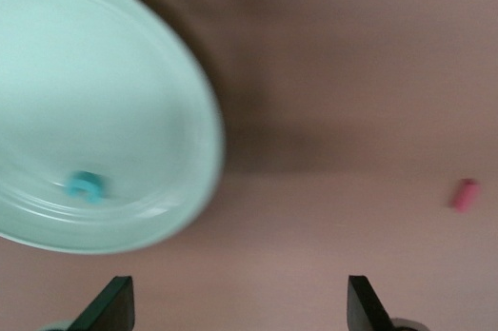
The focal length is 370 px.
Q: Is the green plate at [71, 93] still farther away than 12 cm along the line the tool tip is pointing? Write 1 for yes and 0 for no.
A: 0
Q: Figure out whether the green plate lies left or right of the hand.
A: Left.
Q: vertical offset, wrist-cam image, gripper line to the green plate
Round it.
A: 9 cm up.
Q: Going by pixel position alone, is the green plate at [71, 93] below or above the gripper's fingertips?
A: Above.
